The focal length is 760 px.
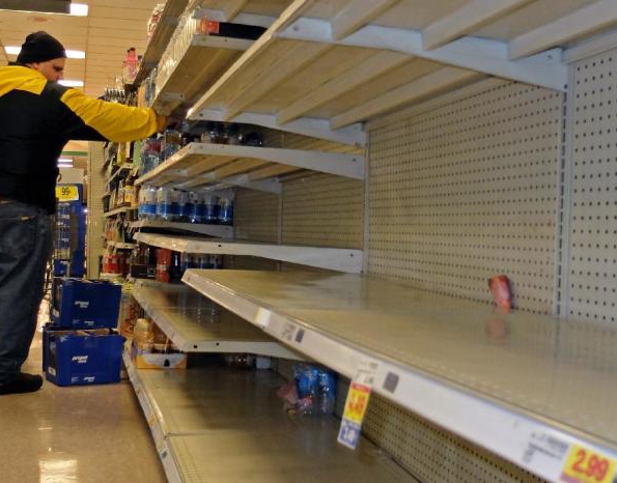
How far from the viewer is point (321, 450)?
2565mm

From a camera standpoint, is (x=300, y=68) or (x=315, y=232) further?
(x=315, y=232)

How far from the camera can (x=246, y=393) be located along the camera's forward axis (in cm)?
337

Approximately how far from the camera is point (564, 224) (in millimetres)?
1756

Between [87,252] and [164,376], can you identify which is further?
[87,252]

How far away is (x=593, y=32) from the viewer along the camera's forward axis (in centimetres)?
165

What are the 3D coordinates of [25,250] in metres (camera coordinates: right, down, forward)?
(-1.50, 0.05, 4.00)

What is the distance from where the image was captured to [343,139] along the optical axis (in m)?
3.07

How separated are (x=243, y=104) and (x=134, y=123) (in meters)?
1.27

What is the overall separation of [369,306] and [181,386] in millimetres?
1862

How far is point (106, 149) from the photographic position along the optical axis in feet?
32.5

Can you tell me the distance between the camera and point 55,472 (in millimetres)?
2833

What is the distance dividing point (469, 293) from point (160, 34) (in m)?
3.19

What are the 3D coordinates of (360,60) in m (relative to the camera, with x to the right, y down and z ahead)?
(0.15, -0.52, 2.17)

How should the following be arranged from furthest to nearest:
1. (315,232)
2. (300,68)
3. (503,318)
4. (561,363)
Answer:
(315,232) > (300,68) > (503,318) > (561,363)

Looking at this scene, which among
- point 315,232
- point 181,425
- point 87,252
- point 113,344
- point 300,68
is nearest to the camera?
point 300,68

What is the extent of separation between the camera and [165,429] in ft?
8.87

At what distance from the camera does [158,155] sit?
493 cm

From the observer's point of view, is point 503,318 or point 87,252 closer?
point 503,318

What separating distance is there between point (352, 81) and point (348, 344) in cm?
120

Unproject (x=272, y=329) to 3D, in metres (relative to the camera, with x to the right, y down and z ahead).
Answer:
(-0.08, 0.19, 1.64)

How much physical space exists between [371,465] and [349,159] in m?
1.18

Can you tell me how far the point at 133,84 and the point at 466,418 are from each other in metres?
5.96
